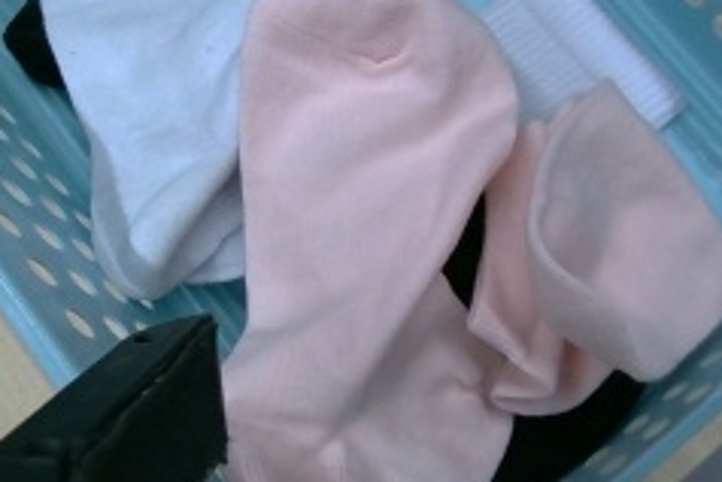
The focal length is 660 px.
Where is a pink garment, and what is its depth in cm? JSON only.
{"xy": [574, 198], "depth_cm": 16.7}
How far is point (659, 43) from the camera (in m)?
0.224
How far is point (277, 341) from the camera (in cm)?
16.5
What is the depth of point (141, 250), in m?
0.175
